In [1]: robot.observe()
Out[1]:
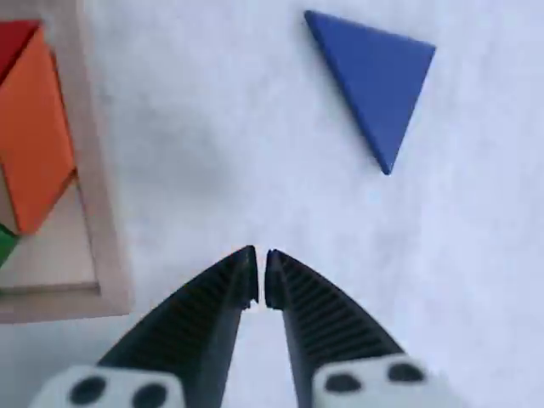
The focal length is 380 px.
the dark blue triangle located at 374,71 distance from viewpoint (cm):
13.3
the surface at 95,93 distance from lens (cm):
13.6
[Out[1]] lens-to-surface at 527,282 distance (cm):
16.1
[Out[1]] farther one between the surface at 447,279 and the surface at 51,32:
surface at 447,279
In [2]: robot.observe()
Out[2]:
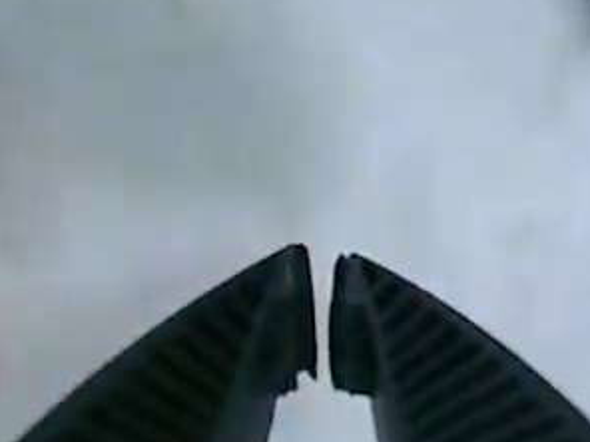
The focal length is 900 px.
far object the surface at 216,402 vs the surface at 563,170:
surface at 563,170
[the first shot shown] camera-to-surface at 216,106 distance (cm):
14.1
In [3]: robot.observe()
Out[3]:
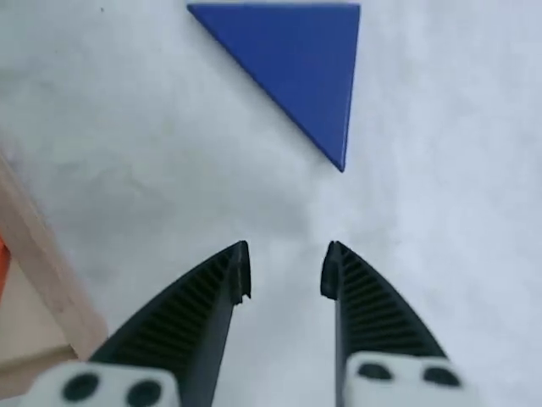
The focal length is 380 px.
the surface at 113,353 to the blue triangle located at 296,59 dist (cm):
8.7
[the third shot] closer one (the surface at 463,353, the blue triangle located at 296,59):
blue triangle located at 296,59
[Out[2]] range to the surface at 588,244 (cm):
13.5
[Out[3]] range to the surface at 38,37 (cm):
11.3
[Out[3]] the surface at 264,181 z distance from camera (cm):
12.7
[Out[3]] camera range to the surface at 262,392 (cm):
16.1
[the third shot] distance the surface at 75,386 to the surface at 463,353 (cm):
13.6
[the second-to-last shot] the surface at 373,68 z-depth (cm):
12.6
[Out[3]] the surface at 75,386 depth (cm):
7.2
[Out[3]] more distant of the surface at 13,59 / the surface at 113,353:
surface at 13,59
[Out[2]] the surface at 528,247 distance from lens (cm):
13.6
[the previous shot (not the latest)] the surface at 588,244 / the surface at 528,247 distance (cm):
0.9
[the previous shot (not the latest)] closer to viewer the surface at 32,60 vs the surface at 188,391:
surface at 188,391
